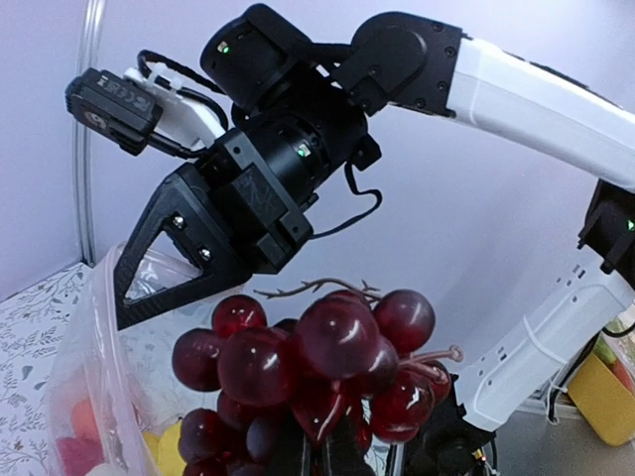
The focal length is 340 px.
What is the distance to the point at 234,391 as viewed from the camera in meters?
0.07

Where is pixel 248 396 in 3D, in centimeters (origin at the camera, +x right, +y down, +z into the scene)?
(-1.6, 3.9, 7.4)

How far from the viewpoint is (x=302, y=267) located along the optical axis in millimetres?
542

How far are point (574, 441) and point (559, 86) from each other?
1.899ft

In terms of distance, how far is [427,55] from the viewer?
169mm

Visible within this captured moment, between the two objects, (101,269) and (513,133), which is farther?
(513,133)

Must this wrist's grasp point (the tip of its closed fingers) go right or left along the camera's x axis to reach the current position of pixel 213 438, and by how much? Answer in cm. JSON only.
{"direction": "left", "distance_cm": 3.0}

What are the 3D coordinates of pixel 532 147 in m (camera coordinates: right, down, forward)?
(0.145, -0.057, 0.188)

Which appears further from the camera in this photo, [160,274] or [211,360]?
[160,274]

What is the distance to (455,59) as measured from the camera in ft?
0.56

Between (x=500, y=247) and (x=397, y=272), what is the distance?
0.16 m

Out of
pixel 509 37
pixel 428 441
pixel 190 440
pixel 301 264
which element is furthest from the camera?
pixel 301 264

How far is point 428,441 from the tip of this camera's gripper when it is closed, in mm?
280

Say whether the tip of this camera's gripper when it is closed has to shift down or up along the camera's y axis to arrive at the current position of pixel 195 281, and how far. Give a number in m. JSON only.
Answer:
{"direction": "up", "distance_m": 0.028}

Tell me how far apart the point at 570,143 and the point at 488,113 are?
63 millimetres

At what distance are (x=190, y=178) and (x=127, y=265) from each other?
0.05 metres

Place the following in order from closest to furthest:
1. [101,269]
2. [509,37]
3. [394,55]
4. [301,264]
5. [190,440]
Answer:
[190,440], [101,269], [394,55], [509,37], [301,264]

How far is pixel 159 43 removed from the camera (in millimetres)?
488

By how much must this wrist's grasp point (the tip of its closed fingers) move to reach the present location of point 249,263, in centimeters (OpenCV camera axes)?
(-3.3, -3.7, 7.3)

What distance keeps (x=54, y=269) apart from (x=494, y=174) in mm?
849

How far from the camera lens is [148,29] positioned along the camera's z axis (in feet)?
1.59

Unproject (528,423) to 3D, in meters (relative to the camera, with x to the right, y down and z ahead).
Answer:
(0.358, 0.319, 0.427)

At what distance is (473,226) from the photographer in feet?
1.48

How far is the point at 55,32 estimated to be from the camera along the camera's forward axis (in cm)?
42.6

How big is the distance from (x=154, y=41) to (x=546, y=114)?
599mm

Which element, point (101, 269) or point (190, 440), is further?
point (101, 269)

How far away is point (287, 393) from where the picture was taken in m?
0.08
